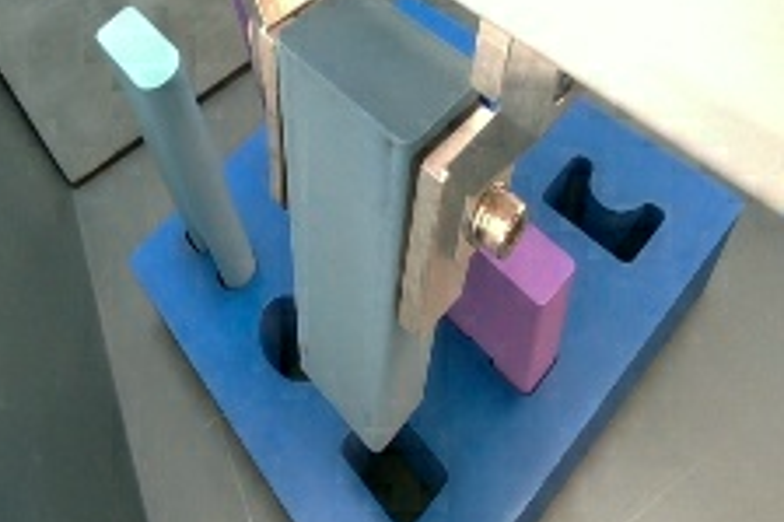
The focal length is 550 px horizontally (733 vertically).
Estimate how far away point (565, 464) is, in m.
0.243
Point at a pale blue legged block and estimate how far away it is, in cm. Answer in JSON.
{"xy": [365, 89], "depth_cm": 11.8}
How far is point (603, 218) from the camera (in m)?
0.277
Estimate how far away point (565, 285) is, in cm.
20.4
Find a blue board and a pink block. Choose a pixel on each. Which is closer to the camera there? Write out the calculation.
Blue board: at (505, 453), depth ≈ 23.3 cm
Pink block: at (516, 306), depth ≈ 21.2 cm
Comparison: 21.2 < 23.3
Closer to the camera: pink block
